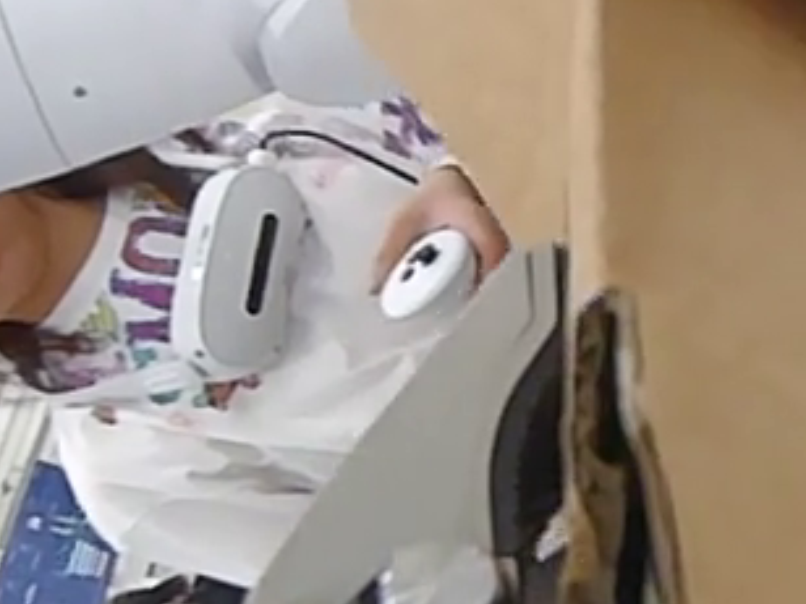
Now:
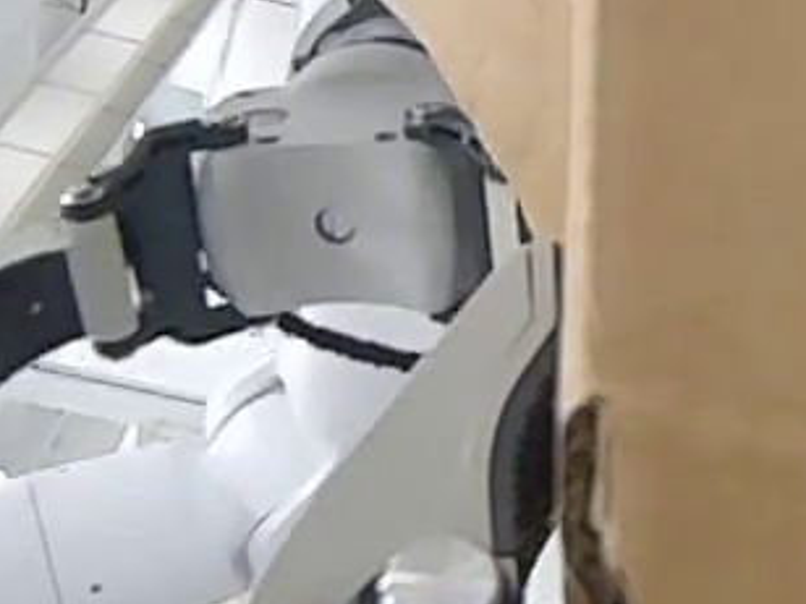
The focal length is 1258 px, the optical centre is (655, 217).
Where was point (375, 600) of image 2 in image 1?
on the gripper
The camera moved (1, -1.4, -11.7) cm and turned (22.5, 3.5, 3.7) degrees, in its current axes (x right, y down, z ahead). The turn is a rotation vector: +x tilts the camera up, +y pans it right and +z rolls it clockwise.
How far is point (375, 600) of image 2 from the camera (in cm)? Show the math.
Match in image 1: it moves with the camera, so can't triangulate
Depth by eye ≈ 8.2 cm
